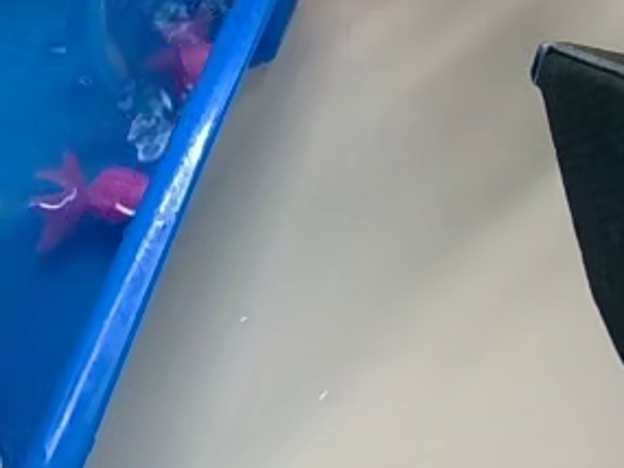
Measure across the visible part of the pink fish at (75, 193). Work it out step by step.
Physical size ≈ 2.9 cm
Opposite edges: (37, 208), (138, 171)
Size in the image = √((138 − 37)² + (208 − 171)²) = 108 px
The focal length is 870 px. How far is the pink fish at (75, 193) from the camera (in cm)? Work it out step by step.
Depth = focal length × physical size ÷ size in the image = 870 × 2.9 ÷ 108 = 23.4 cm
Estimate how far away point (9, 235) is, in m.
0.227
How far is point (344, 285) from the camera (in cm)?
24.1
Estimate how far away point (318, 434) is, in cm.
21.3
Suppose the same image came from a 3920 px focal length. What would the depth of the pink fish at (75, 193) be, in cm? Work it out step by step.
Depth = focal length × physical size ÷ size in the image = 3920 × 2.9 ÷ 108 = 105.3 cm
